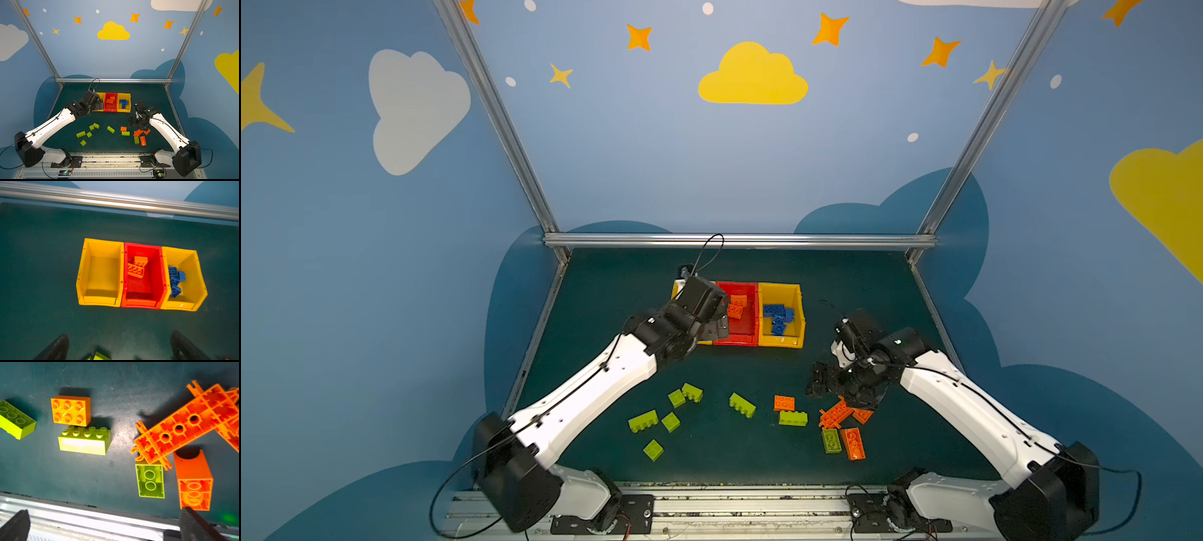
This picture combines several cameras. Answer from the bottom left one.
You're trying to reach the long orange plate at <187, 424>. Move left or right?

Right.

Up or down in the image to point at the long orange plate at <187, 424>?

Up.

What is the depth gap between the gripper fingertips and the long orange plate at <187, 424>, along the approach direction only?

~8.6 cm.

